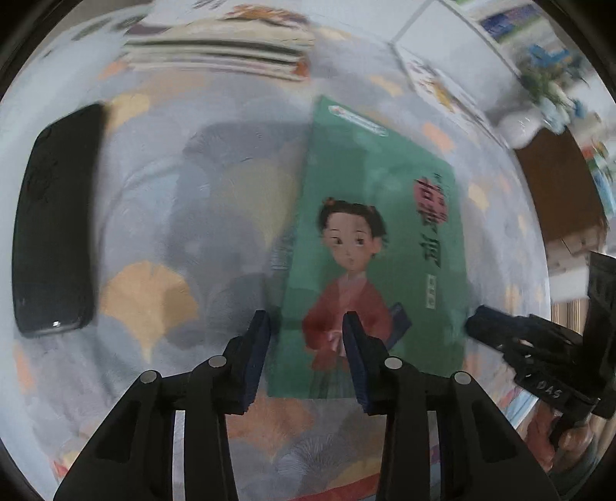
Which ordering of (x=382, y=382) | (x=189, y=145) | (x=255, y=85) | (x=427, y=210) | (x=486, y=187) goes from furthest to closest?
(x=486, y=187) → (x=427, y=210) → (x=255, y=85) → (x=189, y=145) → (x=382, y=382)

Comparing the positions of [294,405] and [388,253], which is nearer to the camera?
[294,405]

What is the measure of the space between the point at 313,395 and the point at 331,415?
2.1cm

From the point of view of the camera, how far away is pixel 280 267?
13.3 centimetres

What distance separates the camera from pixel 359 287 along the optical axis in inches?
5.75

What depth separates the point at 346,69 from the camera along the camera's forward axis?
0.678ft

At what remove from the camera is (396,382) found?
0.067m

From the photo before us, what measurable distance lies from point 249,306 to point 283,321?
0.068 feet

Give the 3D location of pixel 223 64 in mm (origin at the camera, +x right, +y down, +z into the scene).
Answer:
(-72, -169, 146)

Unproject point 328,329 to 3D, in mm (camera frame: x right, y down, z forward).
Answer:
(13, 42, 134)

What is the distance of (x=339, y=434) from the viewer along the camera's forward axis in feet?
0.405

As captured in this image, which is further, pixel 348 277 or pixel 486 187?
pixel 486 187

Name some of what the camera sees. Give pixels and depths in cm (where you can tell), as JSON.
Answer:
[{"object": "black phone", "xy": [53, 231]}, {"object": "green book", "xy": [377, 216], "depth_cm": 16.2}, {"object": "patterned table", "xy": [161, 238], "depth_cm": 11.4}]

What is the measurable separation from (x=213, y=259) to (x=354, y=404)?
126 millimetres

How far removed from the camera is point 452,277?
18.0 centimetres

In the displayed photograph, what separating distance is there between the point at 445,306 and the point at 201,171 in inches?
8.18

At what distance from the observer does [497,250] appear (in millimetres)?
226

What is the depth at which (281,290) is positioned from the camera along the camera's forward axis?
0.428 feet
